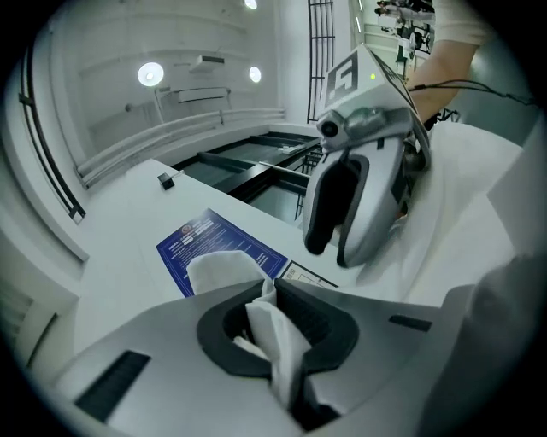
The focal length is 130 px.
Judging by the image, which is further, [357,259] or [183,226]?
[183,226]

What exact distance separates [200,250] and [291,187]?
1.311m

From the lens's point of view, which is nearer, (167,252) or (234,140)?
(167,252)

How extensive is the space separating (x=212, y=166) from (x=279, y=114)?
3.874 metres

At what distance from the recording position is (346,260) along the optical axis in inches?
3.00

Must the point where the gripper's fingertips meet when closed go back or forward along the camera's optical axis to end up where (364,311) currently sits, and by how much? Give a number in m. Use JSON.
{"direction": "back", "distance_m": 0.060}

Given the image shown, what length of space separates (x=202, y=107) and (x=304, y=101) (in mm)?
3493

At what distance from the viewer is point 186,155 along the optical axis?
91.24 inches

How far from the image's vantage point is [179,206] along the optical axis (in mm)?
629

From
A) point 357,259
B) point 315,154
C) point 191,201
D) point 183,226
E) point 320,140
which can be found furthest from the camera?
point 320,140

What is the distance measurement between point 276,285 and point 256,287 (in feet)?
0.055

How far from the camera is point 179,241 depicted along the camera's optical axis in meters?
0.453

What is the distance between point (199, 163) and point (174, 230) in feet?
8.567

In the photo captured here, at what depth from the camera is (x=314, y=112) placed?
12.544 feet

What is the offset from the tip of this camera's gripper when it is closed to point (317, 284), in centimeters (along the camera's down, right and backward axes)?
(15.0, 12.5, -23.5)

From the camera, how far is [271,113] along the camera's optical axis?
4008mm

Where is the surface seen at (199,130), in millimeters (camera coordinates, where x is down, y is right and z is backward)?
(-2058, -1738, -2516)

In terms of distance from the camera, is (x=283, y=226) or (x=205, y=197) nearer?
(x=283, y=226)

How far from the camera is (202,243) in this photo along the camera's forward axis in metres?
0.451

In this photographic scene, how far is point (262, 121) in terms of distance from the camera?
389.7cm

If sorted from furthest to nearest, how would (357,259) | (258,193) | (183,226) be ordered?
(258,193), (183,226), (357,259)

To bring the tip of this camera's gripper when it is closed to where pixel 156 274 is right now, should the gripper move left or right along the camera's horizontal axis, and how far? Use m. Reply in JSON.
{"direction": "left", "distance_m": 0.423}

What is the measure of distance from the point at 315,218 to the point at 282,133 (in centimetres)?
460.3

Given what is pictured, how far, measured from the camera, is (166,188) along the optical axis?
0.777 meters

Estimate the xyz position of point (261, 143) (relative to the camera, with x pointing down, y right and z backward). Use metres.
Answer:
(-2.068, -0.297, -3.405)

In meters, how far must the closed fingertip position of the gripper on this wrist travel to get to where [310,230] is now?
0.049

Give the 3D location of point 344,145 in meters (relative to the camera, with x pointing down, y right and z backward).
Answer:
(-0.072, 0.074, -0.113)
